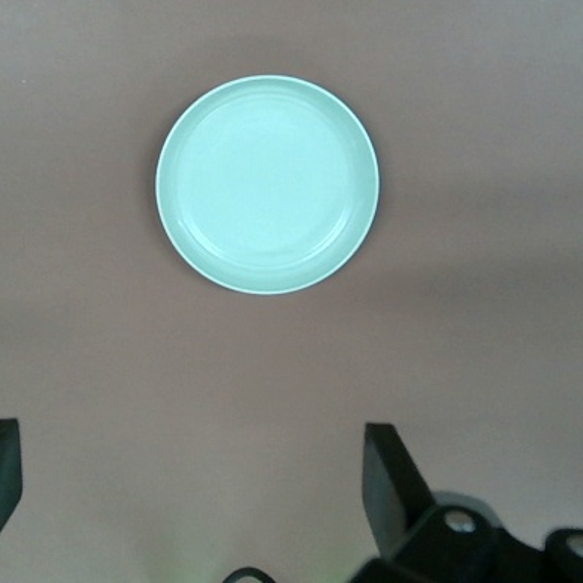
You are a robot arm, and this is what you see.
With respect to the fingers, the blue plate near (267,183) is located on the right.
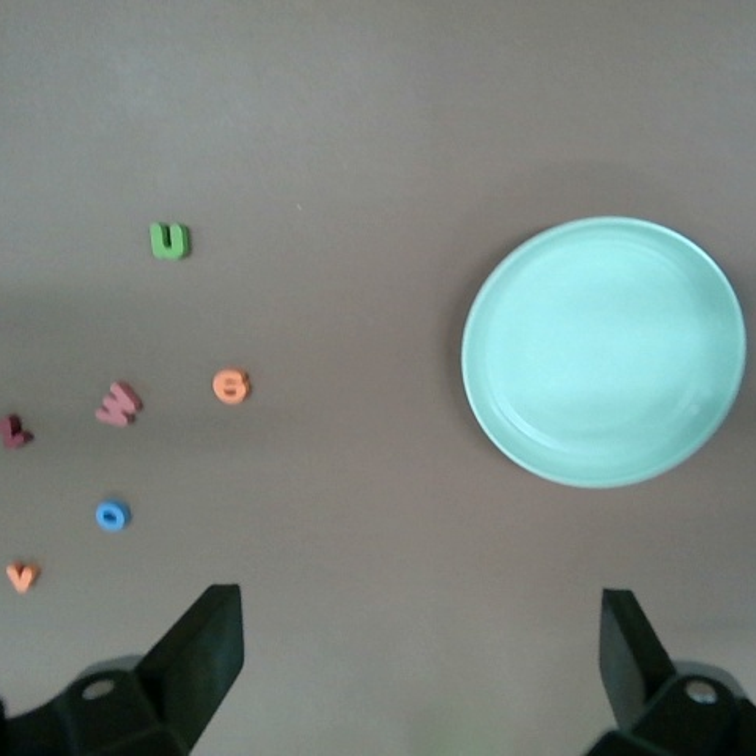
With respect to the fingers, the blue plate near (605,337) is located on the right.
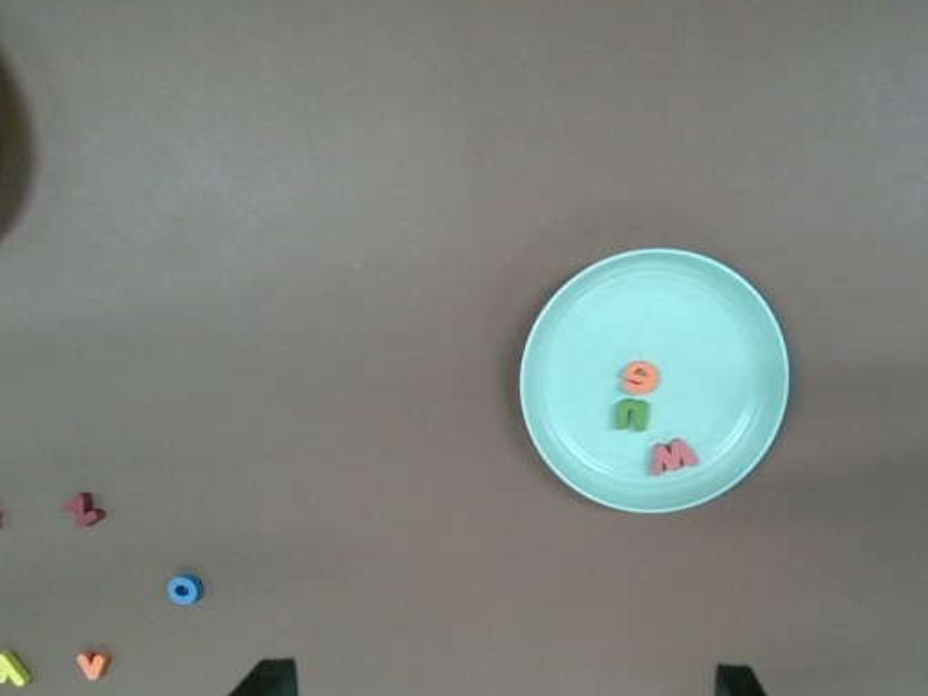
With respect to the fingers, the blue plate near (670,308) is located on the right.
